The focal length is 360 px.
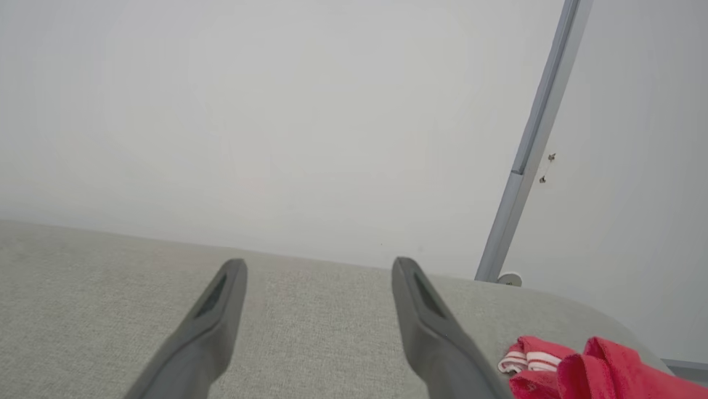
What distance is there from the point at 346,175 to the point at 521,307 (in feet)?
0.95

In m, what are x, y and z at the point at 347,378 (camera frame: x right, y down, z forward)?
(-0.005, 0.134, 0.269)

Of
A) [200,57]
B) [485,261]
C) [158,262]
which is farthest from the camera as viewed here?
[485,261]

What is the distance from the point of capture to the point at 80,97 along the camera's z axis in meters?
0.50

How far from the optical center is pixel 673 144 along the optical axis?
59.7 cm

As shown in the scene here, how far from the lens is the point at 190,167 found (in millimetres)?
552

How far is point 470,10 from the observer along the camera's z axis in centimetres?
48.7

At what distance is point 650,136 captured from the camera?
1.935 ft

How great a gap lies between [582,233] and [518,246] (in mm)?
103

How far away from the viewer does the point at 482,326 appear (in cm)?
36.2

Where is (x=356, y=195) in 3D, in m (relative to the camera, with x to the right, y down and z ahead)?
(0.004, -0.005, 0.580)

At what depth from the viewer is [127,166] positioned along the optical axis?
548 millimetres

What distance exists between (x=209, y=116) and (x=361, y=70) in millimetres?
233

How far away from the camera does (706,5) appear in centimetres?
52.1

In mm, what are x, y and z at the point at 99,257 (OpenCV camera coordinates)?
(-274, 63, 358)

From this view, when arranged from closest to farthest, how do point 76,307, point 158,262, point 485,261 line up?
point 76,307
point 158,262
point 485,261

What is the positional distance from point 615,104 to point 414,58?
308 millimetres

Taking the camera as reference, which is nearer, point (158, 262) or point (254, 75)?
point (158, 262)

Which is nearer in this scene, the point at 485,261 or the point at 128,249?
the point at 128,249

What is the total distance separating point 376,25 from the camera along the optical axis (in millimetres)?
487

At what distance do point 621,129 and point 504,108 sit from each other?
7.65 inches

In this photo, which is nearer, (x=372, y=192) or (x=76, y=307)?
(x=76, y=307)

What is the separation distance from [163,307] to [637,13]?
2.228 ft
